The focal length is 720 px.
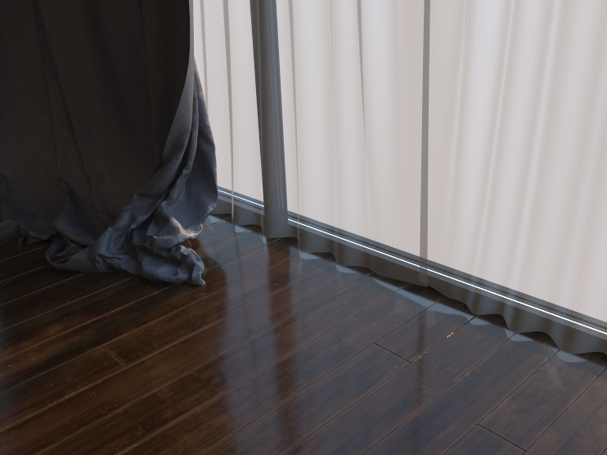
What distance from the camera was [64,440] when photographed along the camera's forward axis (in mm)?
1704

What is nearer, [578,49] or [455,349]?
[578,49]

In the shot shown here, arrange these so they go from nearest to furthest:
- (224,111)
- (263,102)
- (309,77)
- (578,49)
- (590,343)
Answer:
(578,49) < (590,343) < (309,77) < (263,102) < (224,111)

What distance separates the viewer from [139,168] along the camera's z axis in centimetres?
265

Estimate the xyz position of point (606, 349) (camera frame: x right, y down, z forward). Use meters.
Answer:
(0.78, 0.32, 1.79)

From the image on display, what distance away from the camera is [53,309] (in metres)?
2.19

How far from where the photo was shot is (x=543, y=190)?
169 centimetres

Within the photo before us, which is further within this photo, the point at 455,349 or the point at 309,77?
the point at 309,77

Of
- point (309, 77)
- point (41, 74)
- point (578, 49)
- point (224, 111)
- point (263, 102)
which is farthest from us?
point (41, 74)

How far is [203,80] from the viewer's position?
251 cm

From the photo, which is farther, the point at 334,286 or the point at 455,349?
the point at 334,286

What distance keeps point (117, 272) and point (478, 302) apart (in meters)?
1.12

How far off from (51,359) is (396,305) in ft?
2.99

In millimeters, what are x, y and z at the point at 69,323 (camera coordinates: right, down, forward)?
(-626, 259, 2121)

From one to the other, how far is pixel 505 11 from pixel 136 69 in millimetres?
1316

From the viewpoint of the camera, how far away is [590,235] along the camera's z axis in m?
1.65

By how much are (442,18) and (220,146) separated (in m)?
1.04

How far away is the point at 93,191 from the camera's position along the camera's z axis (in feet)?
8.75

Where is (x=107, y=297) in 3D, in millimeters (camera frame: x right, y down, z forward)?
(-559, 200, 2234)

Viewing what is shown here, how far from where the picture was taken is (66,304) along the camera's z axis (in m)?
2.21

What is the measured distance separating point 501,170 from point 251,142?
3.11 feet

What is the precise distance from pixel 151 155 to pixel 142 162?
0.17 feet

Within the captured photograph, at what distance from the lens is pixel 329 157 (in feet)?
7.33
